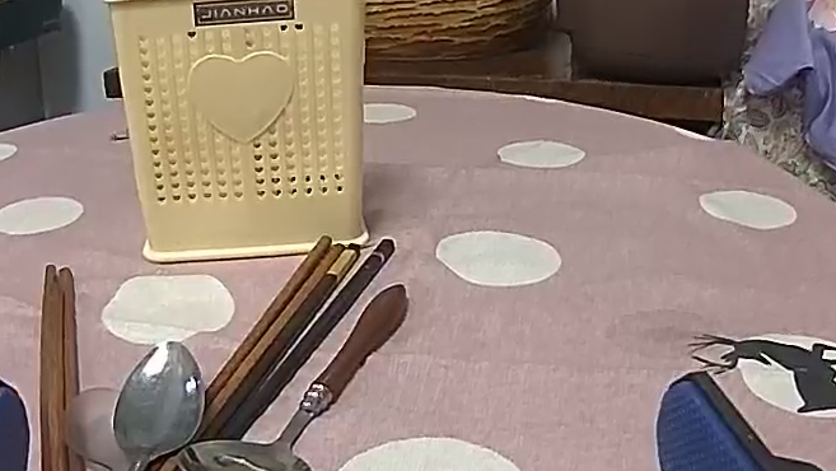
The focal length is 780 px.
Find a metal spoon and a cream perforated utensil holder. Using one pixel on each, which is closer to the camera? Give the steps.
Metal spoon: pixel (158, 414), depth ≈ 27.7 cm
Cream perforated utensil holder: pixel (243, 98), depth ≈ 42.0 cm
Comparison: 27.7 < 42.0
Closer to the camera: metal spoon
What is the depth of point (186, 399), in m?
0.283
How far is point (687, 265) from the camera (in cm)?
40.6
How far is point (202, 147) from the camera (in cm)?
43.0
